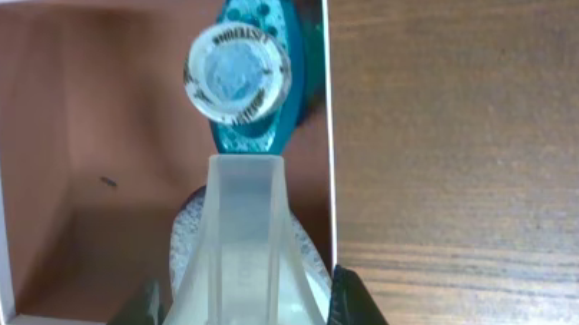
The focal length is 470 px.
- How far does the camera sit from the spot at [423, 282]?
Options: 8.2 cm | 4.1 cm | 16.4 cm | 32.8 cm
- 32.8 cm
- Looking at this photo, would you say the spot at [15, 33] is nearer to the camera than the spot at [427, 146]?
Options: No | Yes
- Yes
- what depth is the spot at [60, 282] at
Options: 31.4 cm | 63.2 cm
- 31.4 cm
- Based on this photo, what's the distance between the spot at [15, 33] and the spot at [473, 12]?
Options: 68.2 cm | 43.9 cm | 28.2 cm | 18.2 cm
- 28.2 cm
